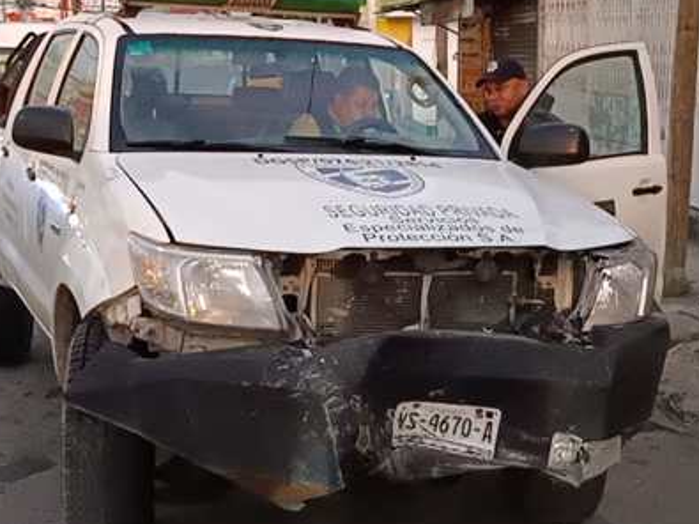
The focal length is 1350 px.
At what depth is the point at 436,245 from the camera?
3880mm

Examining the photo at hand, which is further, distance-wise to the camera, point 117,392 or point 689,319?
point 689,319

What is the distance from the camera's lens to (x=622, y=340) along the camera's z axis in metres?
3.97

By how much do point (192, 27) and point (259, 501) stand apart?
1900mm

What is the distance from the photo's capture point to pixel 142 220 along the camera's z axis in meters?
3.93

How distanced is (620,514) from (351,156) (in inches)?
65.1

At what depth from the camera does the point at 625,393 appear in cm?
394

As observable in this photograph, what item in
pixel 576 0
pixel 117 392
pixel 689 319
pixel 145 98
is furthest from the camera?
pixel 576 0

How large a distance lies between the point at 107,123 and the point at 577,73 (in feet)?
29.6

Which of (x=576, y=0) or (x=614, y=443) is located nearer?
(x=614, y=443)

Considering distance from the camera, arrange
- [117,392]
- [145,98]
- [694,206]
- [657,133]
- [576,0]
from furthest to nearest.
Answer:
[576,0] > [694,206] > [657,133] > [145,98] > [117,392]

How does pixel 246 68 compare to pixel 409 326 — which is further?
pixel 246 68

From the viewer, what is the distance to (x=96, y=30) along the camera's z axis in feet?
18.1

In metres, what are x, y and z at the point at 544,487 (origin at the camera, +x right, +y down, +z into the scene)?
(0.67, 0.78, 4.70)

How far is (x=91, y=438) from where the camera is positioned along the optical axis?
13.2ft

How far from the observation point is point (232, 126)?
4.97m

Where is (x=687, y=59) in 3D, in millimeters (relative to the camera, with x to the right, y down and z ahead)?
(2130, -1278, 8525)

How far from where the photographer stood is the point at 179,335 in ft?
12.6

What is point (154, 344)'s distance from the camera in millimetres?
3843

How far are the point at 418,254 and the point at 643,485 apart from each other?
1.93 m

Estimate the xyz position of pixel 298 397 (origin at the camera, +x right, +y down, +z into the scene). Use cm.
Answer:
(-14, 36, 361)

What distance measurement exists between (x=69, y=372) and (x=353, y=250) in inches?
35.7

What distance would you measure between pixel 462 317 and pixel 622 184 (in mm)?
2491
